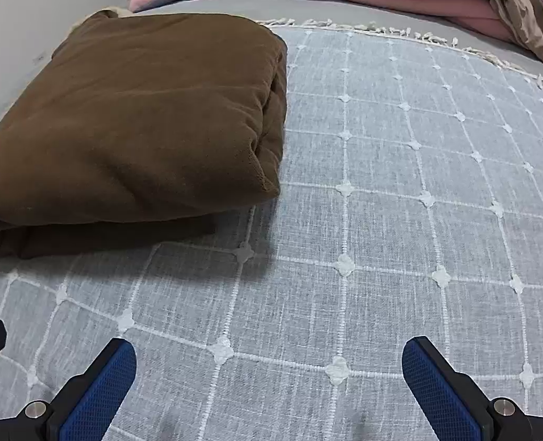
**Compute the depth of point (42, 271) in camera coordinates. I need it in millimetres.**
The depth is 227 mm.

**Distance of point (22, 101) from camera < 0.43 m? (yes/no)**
Yes

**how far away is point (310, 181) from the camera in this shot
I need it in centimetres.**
Roughly 25.0 cm.

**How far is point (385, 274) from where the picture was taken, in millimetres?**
I'd say 198 mm.

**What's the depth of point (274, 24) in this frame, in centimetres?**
46.5 cm or so.

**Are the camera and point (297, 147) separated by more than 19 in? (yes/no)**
No

